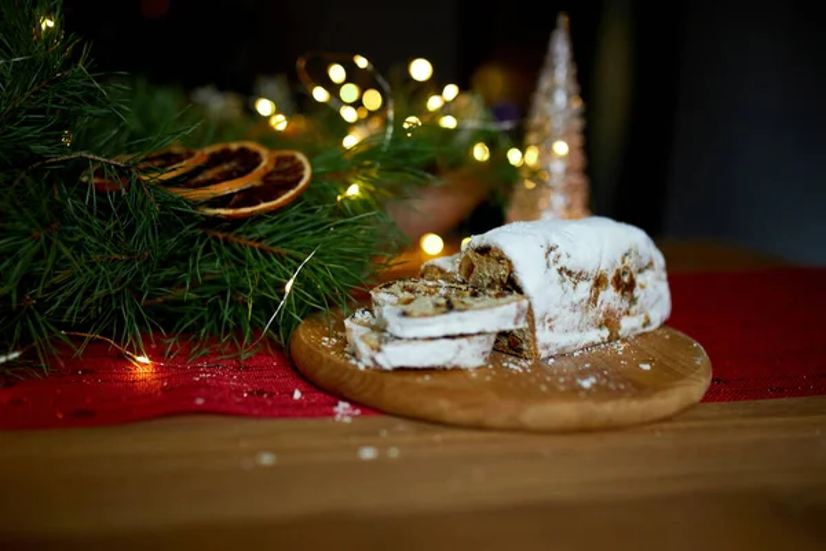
Estimate depth: the stollen slice at x=445, y=309. In cm, please. Leave out the unit.

61.3

Estimate depth: the dried orange slice at x=267, y=188. In cm, please. Leave out the unit.

71.6

Estimate depth: the round wooden board at x=518, y=382. In cm, please. Leave out the unit.

60.8

Estimate depth: the golden cone tree ornament. In cm, please. Leave out the unit.

99.4

